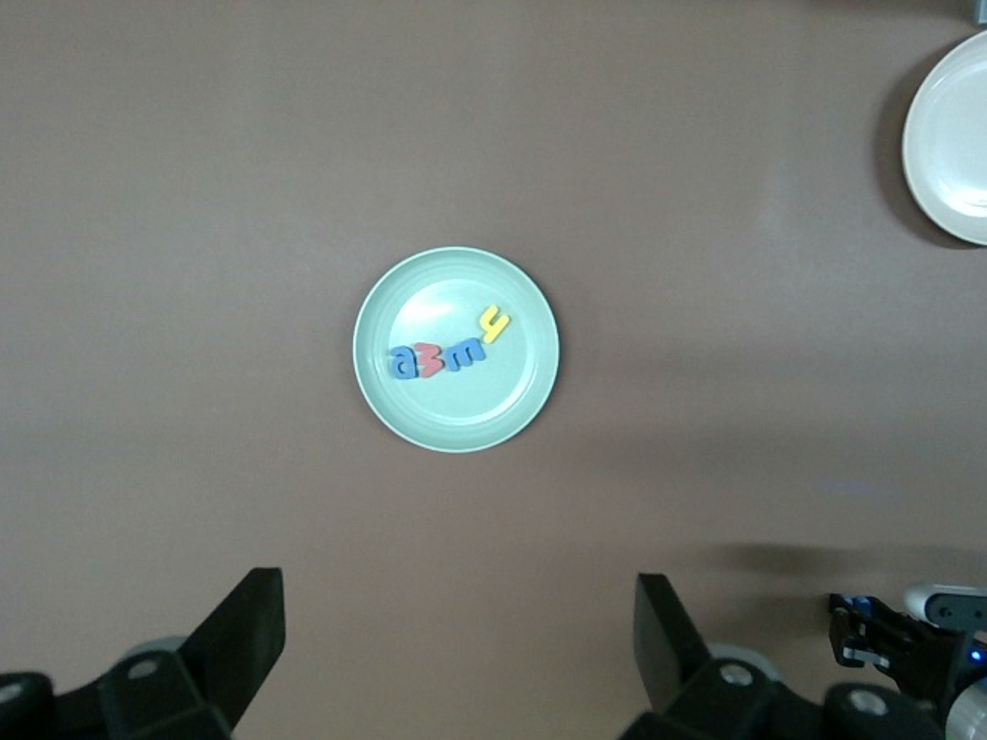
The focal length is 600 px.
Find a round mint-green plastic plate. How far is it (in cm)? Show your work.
Position in the image: (491, 386)
Opposite edges: (353, 349), (559, 349)
Apparent size = 559 − 353 = 206 px
Actual size ≈ 19.9 cm
Distance from the camera = focal length × actual size / apparent size = 600 × 19.9 / 206 = 58.0 cm
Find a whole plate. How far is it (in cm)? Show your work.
Position in the image: (944, 145)
Opposite edges: (944, 57), (944, 228)
Apparent size = 228 − 57 = 171 px
Actual size ≈ 15.6 cm
Distance from the camera = focal length × actual size / apparent size = 600 × 15.6 / 171 = 54.7 cm
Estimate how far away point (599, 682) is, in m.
0.643
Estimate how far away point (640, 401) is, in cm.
60.6
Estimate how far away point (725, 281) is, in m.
0.592
